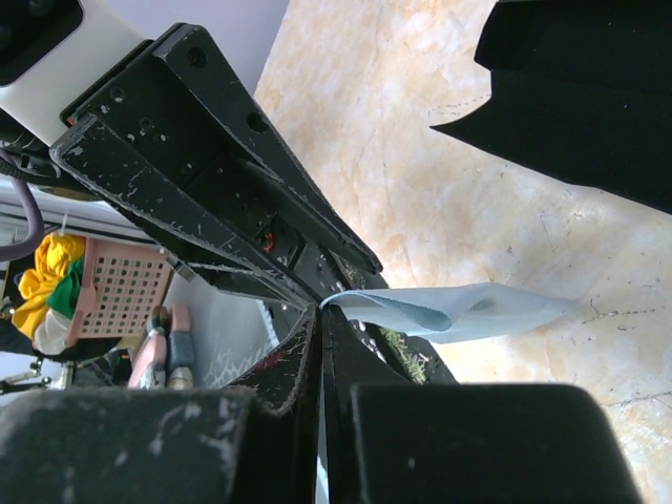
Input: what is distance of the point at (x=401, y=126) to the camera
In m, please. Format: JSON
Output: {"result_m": 0.354}
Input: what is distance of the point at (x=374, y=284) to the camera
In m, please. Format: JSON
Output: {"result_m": 0.364}
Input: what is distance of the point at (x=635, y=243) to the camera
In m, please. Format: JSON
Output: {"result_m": 0.195}
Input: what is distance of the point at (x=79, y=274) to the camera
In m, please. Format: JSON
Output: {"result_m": 0.816}
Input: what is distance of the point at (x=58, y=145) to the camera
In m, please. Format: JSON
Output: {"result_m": 0.145}
